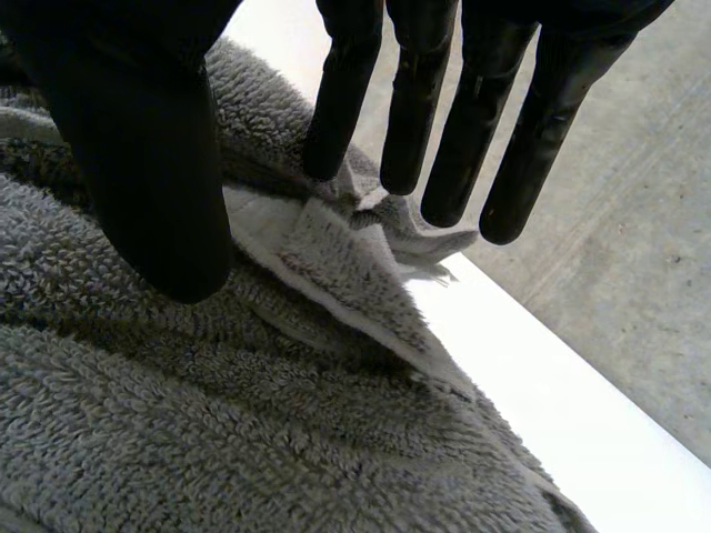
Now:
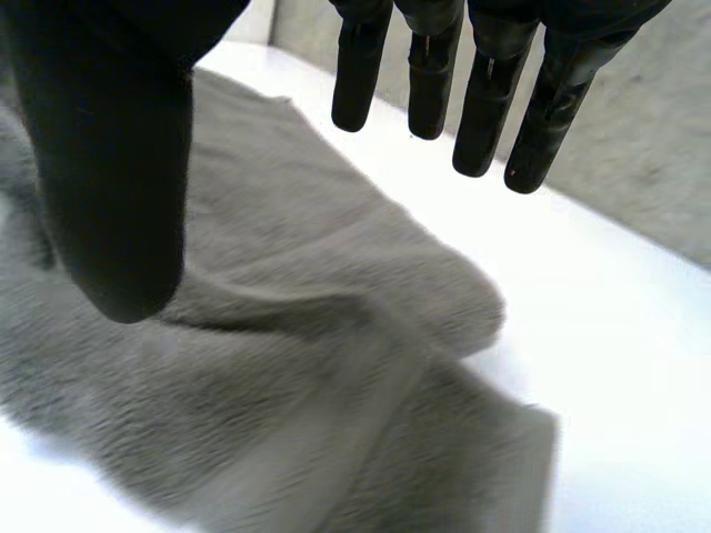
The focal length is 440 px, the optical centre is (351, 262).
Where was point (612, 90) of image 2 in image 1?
[689, 273]
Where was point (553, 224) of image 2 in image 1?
[612, 417]
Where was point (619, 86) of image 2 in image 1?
[698, 270]
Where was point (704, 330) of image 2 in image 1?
out of view
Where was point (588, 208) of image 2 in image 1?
[634, 404]
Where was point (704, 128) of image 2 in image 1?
out of view
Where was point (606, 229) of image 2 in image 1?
[664, 441]
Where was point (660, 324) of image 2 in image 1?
out of view
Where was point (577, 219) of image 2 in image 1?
[631, 416]
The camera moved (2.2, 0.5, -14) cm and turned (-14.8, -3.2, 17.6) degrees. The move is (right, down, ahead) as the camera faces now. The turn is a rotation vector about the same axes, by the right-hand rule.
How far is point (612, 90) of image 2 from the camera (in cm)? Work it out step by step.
In image 1: (689, 273)
Lens distortion: small
Corrected for the turn = (689, 273) rotated by (14.8, 3.2, -17.6) degrees = (720, 37)
Disparity in x = 720 − 612 = 108 px
Pixels from centre = 720 − 351 = 369 px
Depth = (focal length × move right − pixels from centre × move ahead) / disparity = (440 × 2.2 − 369 × (-14)) / 108 = (968 − (-5166)) / 108 = 6134 / 108 = 56.8 cm
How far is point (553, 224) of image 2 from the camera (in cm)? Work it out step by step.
In image 1: (612, 417)
Lens distortion: small
Corrected for the turn = (612, 417) rotated by (14.8, 3.2, -17.6) degrees = (655, 214)
Disparity in x = 655 − 553 = 102 px
Pixels from centre = 655 − 351 = 304 px
Depth = (focal length × move right − pixels from centre × move ahead) / disparity = (440 × 2.2 − 304 × (-14)) / 102 = (968 − (-4256)) / 102 = 5224 / 102 = 51.2 cm
